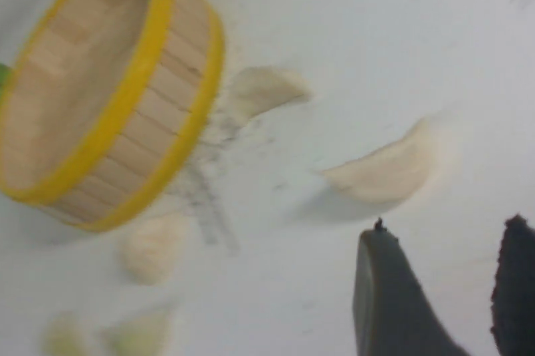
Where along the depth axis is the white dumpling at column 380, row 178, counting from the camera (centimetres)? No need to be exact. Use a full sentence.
From where the picture was taken, the white dumpling at column 380, row 178 is about 27 centimetres away.

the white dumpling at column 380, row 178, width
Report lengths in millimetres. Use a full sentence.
To grasp the white dumpling at column 380, row 178, the gripper must open about 25 millimetres.

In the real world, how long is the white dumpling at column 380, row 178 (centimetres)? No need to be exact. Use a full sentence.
The true length of the white dumpling at column 380, row 178, not its pixel size, is 5 centimetres.

